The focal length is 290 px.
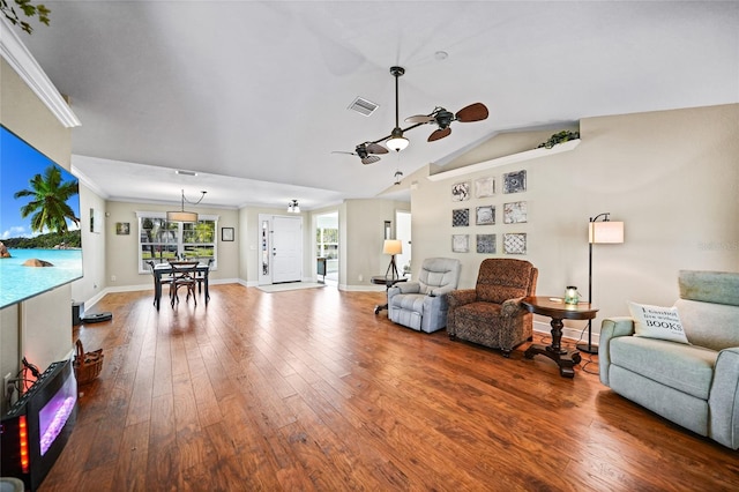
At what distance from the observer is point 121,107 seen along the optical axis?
3.03 metres

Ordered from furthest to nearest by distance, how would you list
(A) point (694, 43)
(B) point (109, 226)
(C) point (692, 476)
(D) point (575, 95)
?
(B) point (109, 226) → (D) point (575, 95) → (A) point (694, 43) → (C) point (692, 476)

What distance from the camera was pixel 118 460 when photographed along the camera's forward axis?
5.40 ft

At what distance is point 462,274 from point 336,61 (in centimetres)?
357

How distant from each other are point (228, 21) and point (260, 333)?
339 cm

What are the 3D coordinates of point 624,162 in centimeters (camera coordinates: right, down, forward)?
(287, -94, 330)

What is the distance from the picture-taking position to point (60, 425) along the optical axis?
171 cm

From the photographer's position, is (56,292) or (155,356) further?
(155,356)

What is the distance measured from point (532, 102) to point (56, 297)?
5168 mm

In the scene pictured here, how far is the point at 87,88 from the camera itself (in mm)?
2682

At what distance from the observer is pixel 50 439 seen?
5.15ft

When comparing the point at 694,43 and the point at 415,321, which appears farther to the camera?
the point at 415,321

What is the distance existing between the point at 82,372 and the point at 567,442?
369cm

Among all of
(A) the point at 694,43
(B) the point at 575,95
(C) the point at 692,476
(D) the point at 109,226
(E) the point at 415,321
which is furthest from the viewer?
(D) the point at 109,226

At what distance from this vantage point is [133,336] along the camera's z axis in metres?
3.79

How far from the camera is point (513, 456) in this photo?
1682 millimetres

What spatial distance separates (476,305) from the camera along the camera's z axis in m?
3.58

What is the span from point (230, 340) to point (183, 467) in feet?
7.15

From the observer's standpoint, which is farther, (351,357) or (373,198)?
(373,198)

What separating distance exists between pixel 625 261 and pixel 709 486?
241cm

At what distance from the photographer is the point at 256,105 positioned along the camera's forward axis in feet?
10.9

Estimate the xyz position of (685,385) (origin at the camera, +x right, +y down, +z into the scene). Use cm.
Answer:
(205, 90, 189)

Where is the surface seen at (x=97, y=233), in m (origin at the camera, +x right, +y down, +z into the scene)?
(-5.76, -0.26, 6.20)
